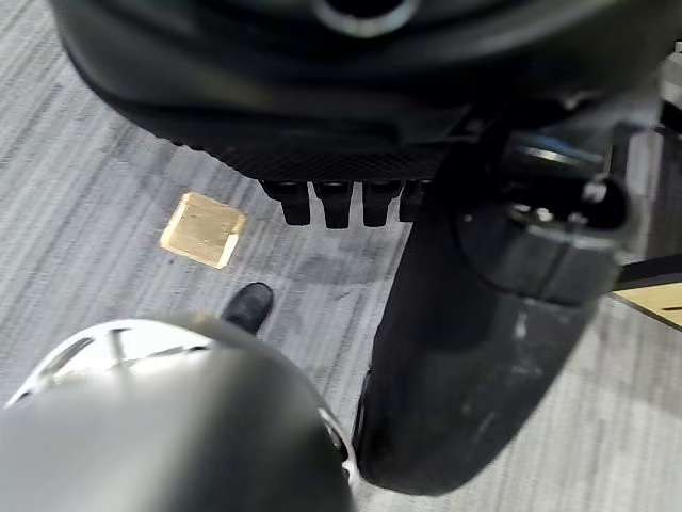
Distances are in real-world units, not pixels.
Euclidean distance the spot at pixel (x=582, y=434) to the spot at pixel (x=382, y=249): 23.3 inches
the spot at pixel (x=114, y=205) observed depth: 21.8 inches
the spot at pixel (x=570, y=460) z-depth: 27.0 inches
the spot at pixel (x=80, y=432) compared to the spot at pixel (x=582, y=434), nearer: the spot at pixel (x=80, y=432)
